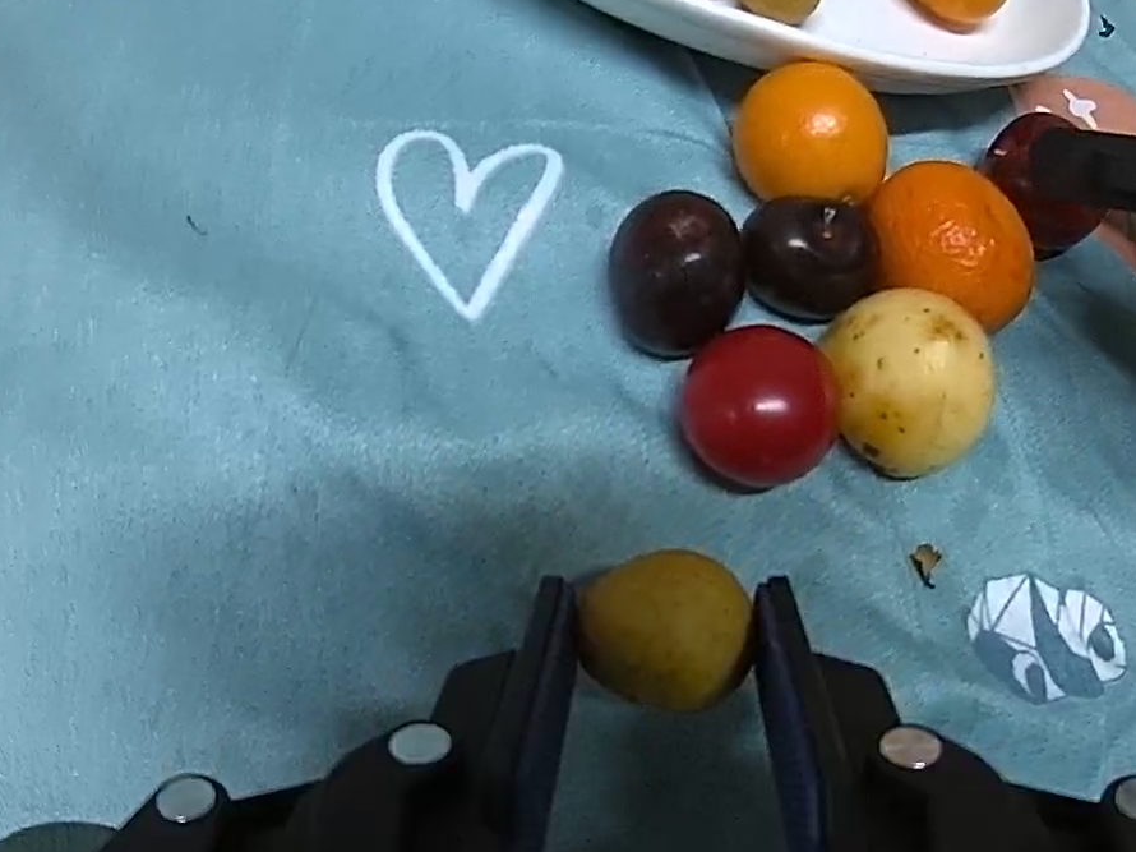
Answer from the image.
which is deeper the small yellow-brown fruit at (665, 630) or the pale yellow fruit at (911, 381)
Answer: the pale yellow fruit
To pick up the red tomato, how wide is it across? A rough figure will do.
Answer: ~3 centimetres
